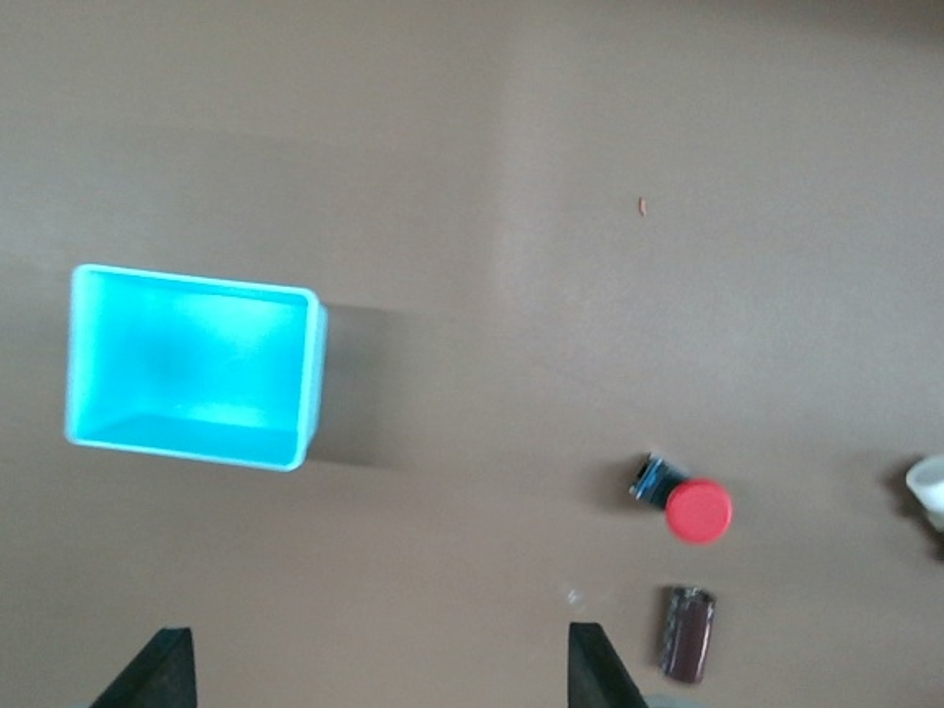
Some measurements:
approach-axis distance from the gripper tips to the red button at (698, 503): 0.200 m
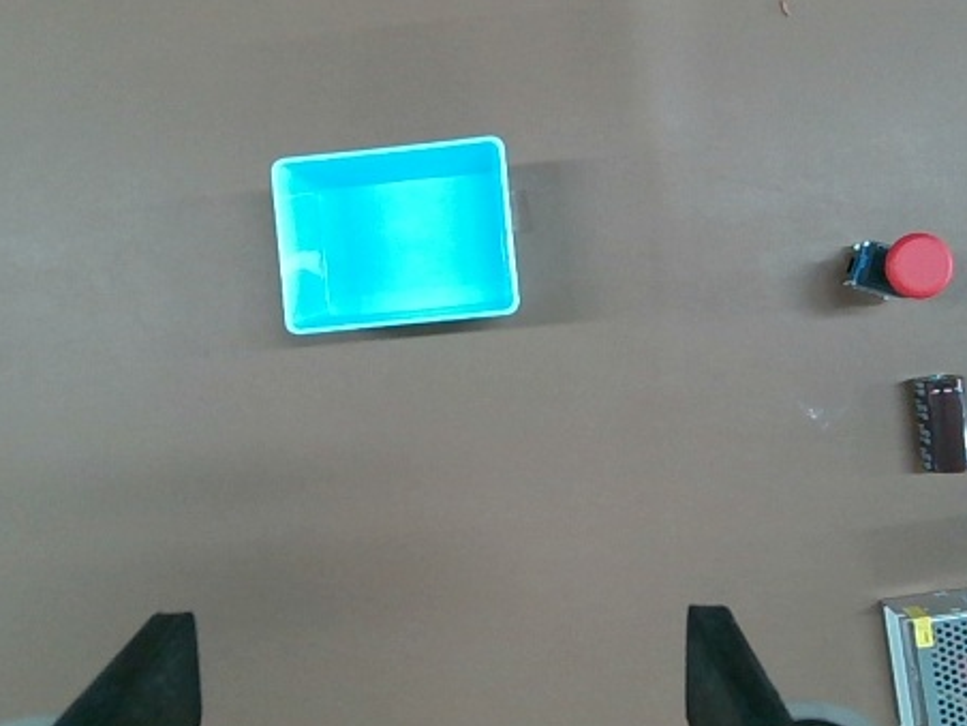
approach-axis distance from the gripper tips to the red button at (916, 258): 0.322 m
